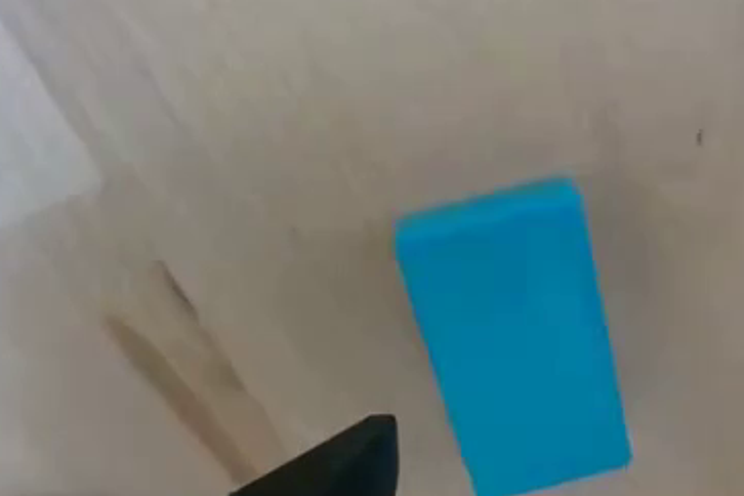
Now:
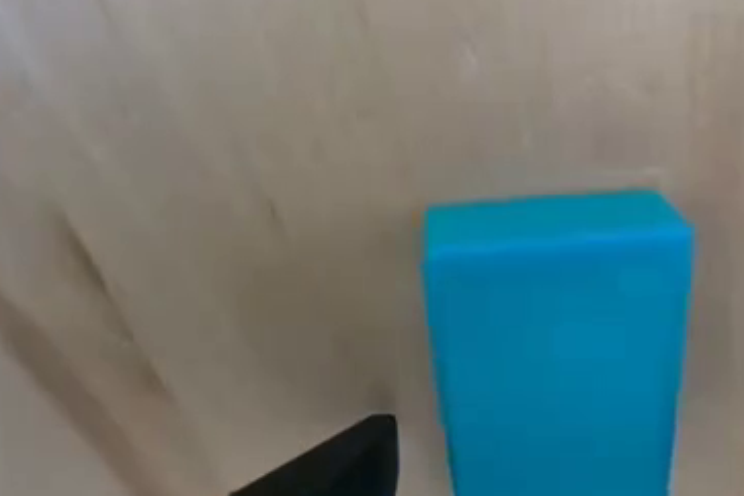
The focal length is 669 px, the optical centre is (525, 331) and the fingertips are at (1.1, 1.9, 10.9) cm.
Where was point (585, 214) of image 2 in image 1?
[509, 199]
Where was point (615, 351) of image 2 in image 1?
[545, 295]
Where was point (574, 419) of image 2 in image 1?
[528, 353]
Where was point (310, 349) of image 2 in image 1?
[339, 340]
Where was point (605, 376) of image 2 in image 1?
[542, 316]
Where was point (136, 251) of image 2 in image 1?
[211, 279]
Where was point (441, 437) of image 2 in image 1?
[439, 396]
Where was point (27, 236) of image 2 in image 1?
[139, 279]
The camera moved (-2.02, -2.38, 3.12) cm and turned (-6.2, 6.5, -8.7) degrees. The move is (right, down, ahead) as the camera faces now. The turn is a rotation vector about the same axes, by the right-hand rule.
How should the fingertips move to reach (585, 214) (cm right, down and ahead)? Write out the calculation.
Match in image 1: (509, 199)
Lens distortion: small
With the camera's turn undone = (509, 199) rotated by (6.2, -6.5, 8.7) degrees = (458, 114)
Shift in x = 458 - 585 = -127 px
Pixels from centre = 458 - 525 = -67 px
Depth = (focal length * move right - pixels from centre * move ahead) / shift = (669 * (-2.02) - (-67) * 3.12) / (-127) = (-1351.38 - (-209.04)) / (-127) = -1142.34 / (-127) = 9.0 cm
Right of the camera = (x - centre x) * depth / focal length = (585 - 525) * 9.0 / 669 = 0.8 cm
Down from the camera = (y - centre y) * depth / focal length = (214 - 331) * 9.0 / 669 = -1.6 cm
From the fingertips = (right, down, depth) - fingertips = (0.8, -1.6, 9.0) - (1.1, 1.9, 10.9) = (-0.3, -3.5, -1.9) cm
If I closed now, would that point be between the fingertips? no
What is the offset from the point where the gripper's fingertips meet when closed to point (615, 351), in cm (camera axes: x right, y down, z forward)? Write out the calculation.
Match in image 1: (545, 295)
Lens distortion: small
With the camera's turn undone = (545, 295) rotated by (6.2, -6.5, 8.7) degrees = (480, 219)
Shift in x = 480 - 615 = -135 px
Pixels from centre = 480 - 525 = -45 px
Depth = (focal length * move right - pixels from centre * move ahead) / shift = (669 * (-2.02) - (-45) * 3.12) / (-135) = (-1351.38 - (-140.4)) / (-135) = -1210.98 / (-135) = 9.0 cm
Right of the camera = (x - centre x) * depth / focal length = (615 - 525) * 9.0 / 669 = 1.2 cm
Down from the camera = (y - centre y) * depth / focal length = (351 - 331) * 9.0 / 669 = 0.3 cm
From the fingertips = (right, down, depth) - fingertips = (1.2, 0.3, 9.0) - (1.1, 1.9, 10.9) = (0.1, -1.6, -1.9) cm
If I closed now, would that point be between the fingertips? no
